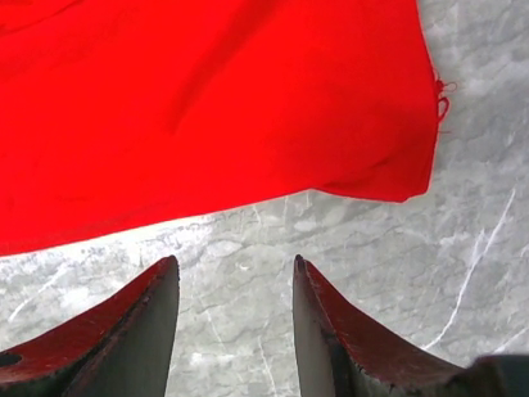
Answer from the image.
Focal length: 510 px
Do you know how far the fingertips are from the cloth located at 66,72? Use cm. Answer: I estimate 12.3 cm.
